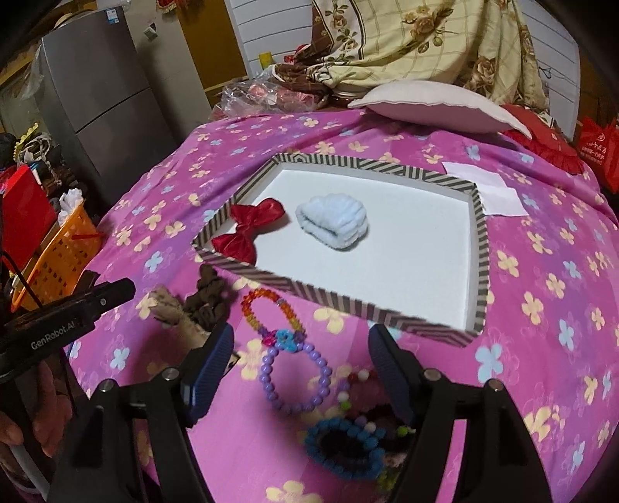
Of the pair the striped tray and the pale blue scrunchie, the one farther out is the striped tray.
The breadth of the pale blue scrunchie is about 7.8 centimeters.
From the viewpoint of this photo, the red bow is 28.3 centimeters away.
